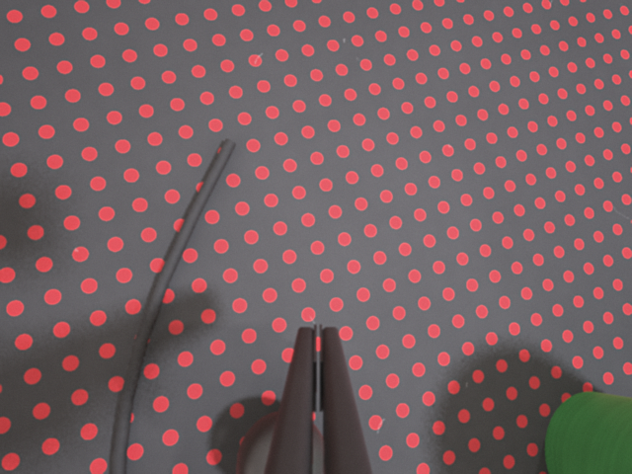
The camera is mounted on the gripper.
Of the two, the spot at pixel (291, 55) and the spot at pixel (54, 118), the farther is the spot at pixel (291, 55).
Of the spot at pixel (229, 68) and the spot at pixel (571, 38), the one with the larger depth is the spot at pixel (571, 38).
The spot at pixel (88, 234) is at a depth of 6.7 in.
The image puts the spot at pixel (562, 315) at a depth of 8.3 in.
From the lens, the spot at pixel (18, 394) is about 6.2 in away.
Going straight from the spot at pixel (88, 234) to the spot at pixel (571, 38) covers 12.4 in.
